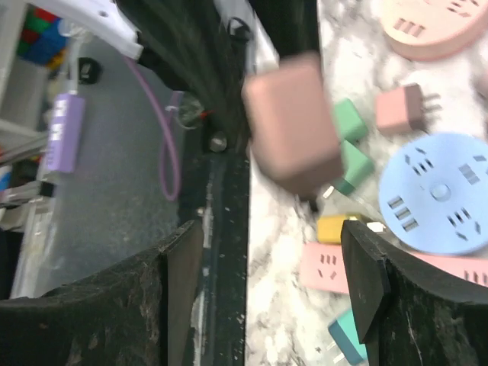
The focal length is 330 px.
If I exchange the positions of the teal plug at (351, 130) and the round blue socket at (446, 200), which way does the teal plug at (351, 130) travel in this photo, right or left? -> right
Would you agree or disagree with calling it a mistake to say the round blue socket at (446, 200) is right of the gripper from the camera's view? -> disagree
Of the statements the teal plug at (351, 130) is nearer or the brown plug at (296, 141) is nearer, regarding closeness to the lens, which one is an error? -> the teal plug is nearer
